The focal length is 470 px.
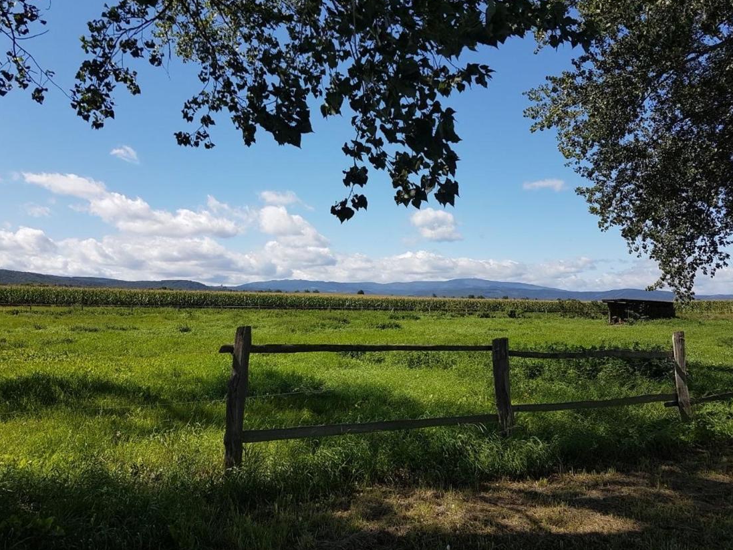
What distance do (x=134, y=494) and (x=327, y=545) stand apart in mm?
1941

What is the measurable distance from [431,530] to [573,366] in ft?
33.7

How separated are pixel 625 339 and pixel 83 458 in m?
23.5

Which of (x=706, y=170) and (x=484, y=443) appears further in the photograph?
(x=706, y=170)

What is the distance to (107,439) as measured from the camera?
6.83 meters

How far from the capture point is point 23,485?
456 centimetres

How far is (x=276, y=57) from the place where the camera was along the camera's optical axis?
5202 mm

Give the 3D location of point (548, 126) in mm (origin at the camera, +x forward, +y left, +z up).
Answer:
(15674, -6159, 5009)

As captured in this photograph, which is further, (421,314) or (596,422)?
(421,314)

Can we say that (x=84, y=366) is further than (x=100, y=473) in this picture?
Yes

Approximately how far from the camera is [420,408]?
890cm

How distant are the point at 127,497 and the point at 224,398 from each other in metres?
6.01

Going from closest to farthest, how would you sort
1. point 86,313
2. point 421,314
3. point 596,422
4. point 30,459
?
point 30,459, point 596,422, point 86,313, point 421,314

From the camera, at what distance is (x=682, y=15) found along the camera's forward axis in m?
10.7

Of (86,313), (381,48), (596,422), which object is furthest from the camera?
(86,313)

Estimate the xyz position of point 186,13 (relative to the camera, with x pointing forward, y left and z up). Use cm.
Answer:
(712, 276, 401)

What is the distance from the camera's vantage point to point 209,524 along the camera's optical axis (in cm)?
424

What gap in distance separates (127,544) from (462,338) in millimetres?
22177

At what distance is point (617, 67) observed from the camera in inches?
526

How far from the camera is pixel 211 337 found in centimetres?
2399

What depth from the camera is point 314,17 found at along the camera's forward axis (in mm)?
5730

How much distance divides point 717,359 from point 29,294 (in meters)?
63.1

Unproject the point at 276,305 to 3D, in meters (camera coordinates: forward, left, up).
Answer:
(61.54, 11.80, -4.04)
